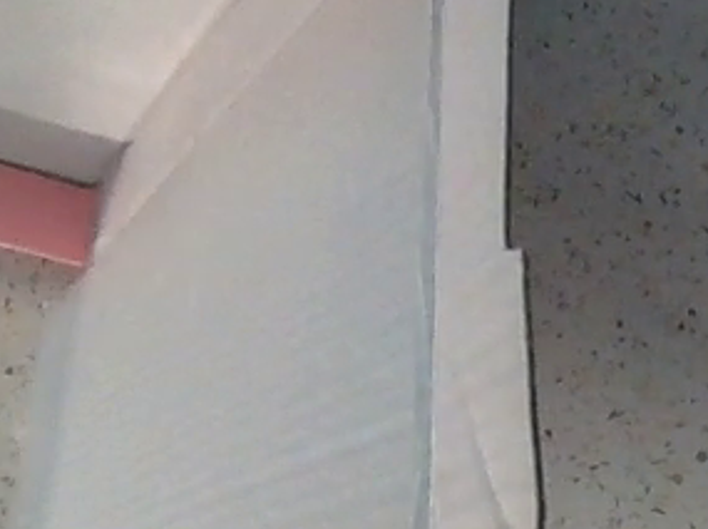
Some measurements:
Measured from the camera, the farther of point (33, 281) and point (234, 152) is point (33, 281).
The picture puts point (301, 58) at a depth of 18.8 centimetres.
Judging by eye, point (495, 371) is 11.1 centimetres from the camera.
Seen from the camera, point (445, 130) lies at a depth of 13.4 centimetres.
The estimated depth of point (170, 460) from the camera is 20.5 centimetres.
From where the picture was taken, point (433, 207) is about 13.4 centimetres away.
